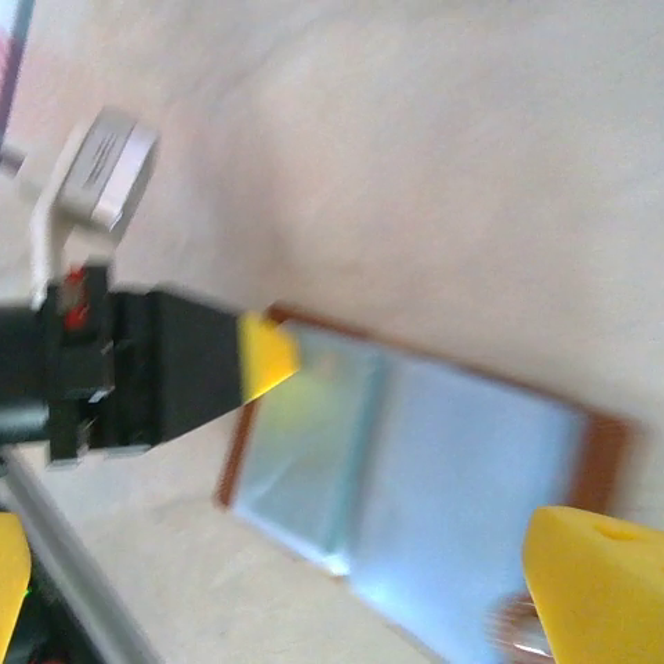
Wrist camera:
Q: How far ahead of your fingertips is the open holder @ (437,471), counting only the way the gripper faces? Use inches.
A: 3.2in along the approach axis.
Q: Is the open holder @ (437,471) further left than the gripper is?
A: No
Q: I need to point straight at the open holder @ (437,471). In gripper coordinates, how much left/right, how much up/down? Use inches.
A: Move the gripper 2.3in right and 2.1in down.
